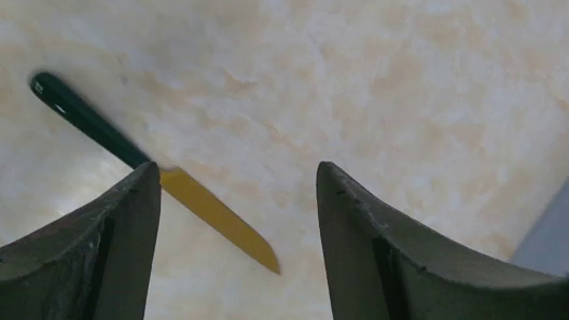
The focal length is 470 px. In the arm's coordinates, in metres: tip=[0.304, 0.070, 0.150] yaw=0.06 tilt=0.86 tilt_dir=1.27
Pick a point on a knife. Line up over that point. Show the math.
Knife: pixel (51, 89)
Where the gripper would land: (156, 127)
Offset right in the picture ≈ -0.057 m
Offset up in the picture ≈ 0.022 m
Picture right, in the arm's axes = (cos(yaw), sin(yaw)) = (cos(0.06), sin(0.06)) = (0.998, 0.060)
Picture up, in the arm's axes = (-sin(yaw), cos(yaw)) = (-0.060, 0.998)
Move = offset right · picture right + offset up · picture up = -0.057 · (0.998, 0.060) + 0.022 · (-0.060, 0.998) = (-0.058, 0.019) m
Target = tip + move = (0.304, 0.070) + (-0.058, 0.019) = (0.246, 0.089) m
Length of the move = √((-0.058)² + 0.019²) = 0.061 m
Lined up before moving (within 0.02 m)? 0.061 ≥ 0.02, so no
